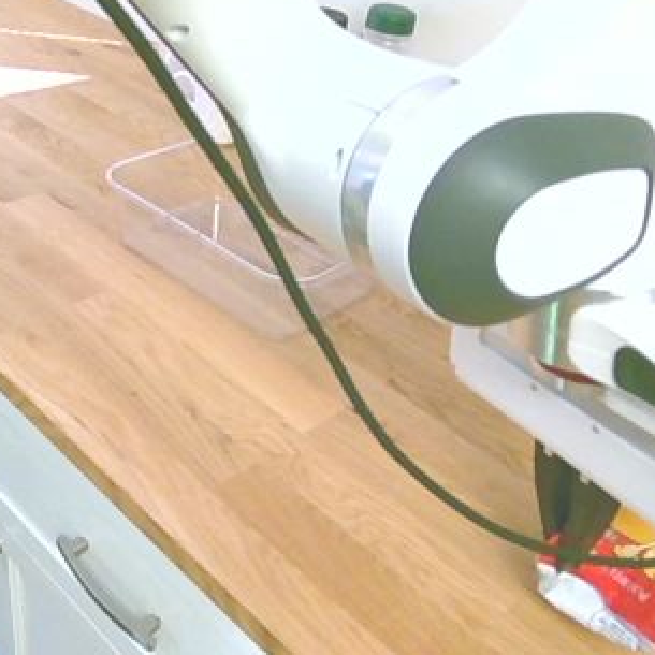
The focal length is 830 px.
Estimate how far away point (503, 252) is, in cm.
30.2
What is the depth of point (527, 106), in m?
0.301
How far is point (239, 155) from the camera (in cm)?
41.3
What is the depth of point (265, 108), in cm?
38.0
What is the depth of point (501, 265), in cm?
30.4
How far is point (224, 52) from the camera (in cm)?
35.4
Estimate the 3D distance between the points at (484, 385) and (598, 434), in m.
0.090
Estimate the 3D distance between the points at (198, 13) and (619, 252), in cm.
19.0
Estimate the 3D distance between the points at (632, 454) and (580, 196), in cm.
16.4
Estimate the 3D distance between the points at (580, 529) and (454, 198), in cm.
26.7
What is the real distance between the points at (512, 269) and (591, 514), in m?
0.219
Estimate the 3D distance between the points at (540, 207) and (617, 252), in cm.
4.7
